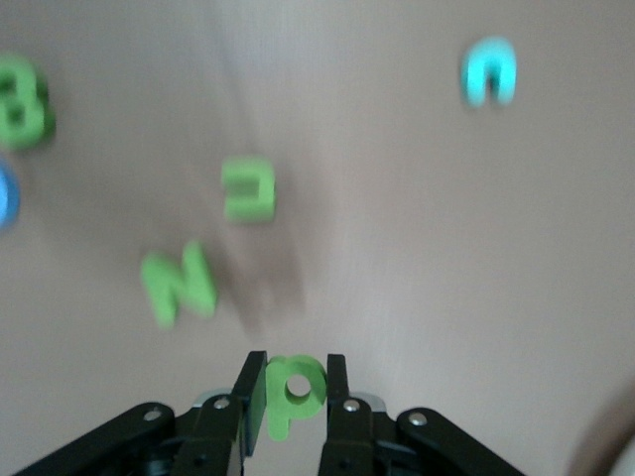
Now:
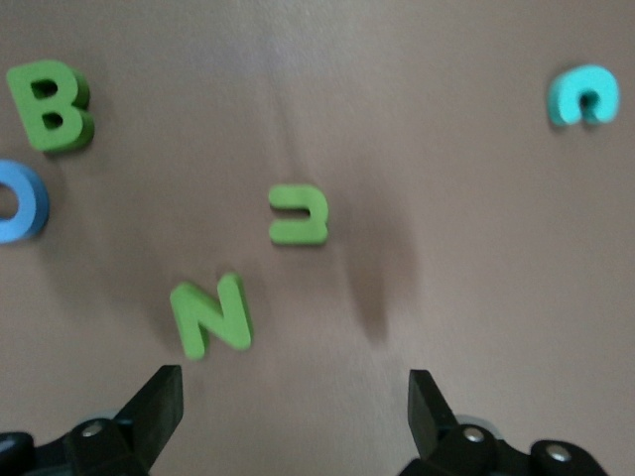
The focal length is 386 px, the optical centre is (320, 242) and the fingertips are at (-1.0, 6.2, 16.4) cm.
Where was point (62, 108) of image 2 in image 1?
[23, 106]
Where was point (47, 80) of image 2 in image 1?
[7, 81]
